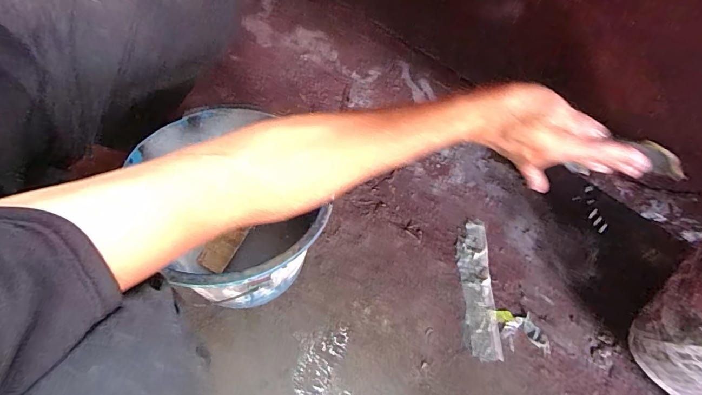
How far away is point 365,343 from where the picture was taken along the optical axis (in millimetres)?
625

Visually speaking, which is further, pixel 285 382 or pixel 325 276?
pixel 325 276

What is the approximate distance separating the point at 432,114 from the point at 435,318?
420 mm

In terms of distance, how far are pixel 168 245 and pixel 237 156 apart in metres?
0.09

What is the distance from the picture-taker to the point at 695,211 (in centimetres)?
37.7

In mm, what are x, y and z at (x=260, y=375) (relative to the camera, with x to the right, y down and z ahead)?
(-138, 271, 582)

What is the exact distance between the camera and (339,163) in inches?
13.32

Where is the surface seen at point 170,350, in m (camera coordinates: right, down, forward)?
(-0.106, 0.090, 0.226)

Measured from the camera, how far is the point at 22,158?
28.4 centimetres

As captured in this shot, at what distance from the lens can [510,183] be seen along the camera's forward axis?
793 mm

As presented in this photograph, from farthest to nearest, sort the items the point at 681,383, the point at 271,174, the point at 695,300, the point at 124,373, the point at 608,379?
the point at 608,379, the point at 681,383, the point at 695,300, the point at 271,174, the point at 124,373

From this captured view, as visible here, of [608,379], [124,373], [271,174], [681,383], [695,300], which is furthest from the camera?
[608,379]

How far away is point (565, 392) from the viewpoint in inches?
23.85

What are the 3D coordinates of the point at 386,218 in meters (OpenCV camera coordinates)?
(0.070, 0.042, 0.747)

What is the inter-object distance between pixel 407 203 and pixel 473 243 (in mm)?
147

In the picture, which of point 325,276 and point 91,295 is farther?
point 325,276

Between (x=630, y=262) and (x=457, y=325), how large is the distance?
1.131 feet

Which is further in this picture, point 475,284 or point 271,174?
point 475,284

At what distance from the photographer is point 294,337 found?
61.6cm

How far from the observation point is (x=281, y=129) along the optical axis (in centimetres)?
34.5

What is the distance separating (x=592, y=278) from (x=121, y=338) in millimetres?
746

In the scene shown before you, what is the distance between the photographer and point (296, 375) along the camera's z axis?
0.59m

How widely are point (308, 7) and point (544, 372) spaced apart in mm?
978
